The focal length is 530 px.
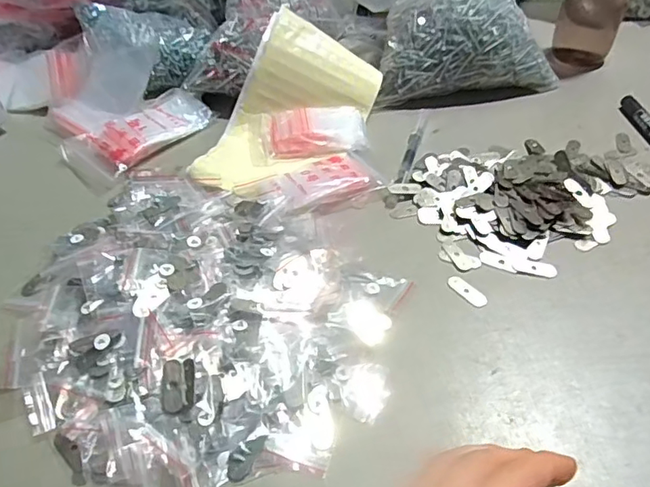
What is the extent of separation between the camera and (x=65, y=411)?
1.086ft

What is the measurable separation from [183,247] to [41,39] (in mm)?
373

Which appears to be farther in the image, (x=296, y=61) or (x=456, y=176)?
(x=296, y=61)

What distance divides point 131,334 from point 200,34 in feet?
1.26

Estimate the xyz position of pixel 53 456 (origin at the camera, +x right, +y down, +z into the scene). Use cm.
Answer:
(-16.1, 12.7, 32.1)

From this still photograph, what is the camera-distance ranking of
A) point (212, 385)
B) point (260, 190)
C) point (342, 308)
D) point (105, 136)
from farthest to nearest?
point (105, 136), point (260, 190), point (342, 308), point (212, 385)

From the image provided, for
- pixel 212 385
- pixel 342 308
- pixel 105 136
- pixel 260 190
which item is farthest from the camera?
pixel 105 136

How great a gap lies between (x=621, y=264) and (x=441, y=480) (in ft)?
0.85

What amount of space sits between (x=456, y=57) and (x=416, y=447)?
39.2 cm

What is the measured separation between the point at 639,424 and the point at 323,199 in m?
0.28

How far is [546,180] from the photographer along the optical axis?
18.10 inches

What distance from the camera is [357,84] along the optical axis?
543 millimetres

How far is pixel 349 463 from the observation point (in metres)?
0.31

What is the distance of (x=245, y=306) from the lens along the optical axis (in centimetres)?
36.6

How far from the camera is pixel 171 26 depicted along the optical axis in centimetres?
60.0

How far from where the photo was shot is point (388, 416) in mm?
333

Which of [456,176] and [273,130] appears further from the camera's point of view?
[273,130]

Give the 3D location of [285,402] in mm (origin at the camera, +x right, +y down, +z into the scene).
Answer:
(-24, 98, 330)

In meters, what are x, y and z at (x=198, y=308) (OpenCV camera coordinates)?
(-0.084, 0.043, 0.358)

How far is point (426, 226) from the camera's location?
44.5 centimetres

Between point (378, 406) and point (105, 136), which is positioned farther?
point (105, 136)

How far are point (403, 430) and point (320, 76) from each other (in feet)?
1.16

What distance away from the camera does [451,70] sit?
0.55m
